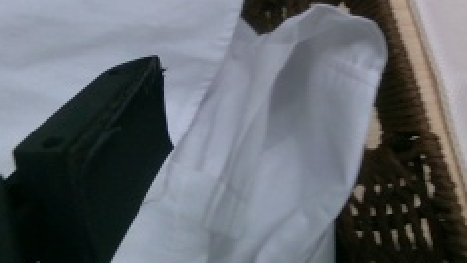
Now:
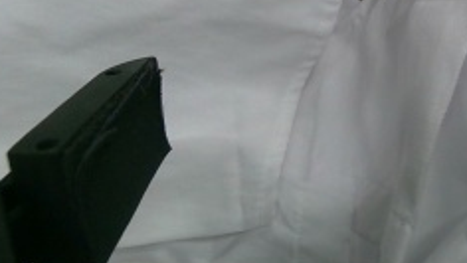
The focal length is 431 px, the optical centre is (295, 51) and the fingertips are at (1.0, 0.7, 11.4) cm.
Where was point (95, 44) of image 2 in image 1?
[40, 64]
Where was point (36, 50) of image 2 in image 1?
out of view
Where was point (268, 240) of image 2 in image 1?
[158, 209]
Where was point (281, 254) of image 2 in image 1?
[167, 219]
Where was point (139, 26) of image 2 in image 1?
[74, 52]
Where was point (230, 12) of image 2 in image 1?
[144, 44]
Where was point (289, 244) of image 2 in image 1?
[172, 212]
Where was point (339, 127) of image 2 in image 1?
[227, 132]
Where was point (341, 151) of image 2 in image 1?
[225, 149]
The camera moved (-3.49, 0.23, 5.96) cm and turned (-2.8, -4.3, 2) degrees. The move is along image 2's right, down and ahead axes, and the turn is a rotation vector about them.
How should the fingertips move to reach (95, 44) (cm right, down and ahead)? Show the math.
Match in image 1: (40, 64)
Lens distortion: small, but the parallax is too slight for a reliable depth
Depth by eye ≈ 14.5 cm
Right of the camera = (x - centre x) × depth / focal length = (95 - 295) × 14.5 / 431 = -6.7 cm
Down from the camera = (y - centre y) × depth / focal length = (44 - 51) × 14.5 / 431 = -0.2 cm
Offset = (right, down, depth) - fingertips = (-6.7, -0.2, 14.5) - (1.0, 0.7, 11.4) = (-7.7, -0.9, 3.1) cm
Between the fingers? no
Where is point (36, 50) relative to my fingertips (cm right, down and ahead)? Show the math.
Match in image 1: out of view, so can't triangulate
Depth by eye ≈ 13.8 cm
Right of the camera = (x - centre x) × depth / focal length = (36 - 295) × 13.8 / 431 = -8.3 cm
Down from the camera = (y - centre y) × depth / focal length = (50 - 51) × 13.8 / 431 = 0.0 cm
Offset = (right, down, depth) - fingertips = (-8.3, 0.0, 13.8) - (1.0, 0.7, 11.4) = (-9.3, -0.7, 2.4) cm
Between the fingers? no
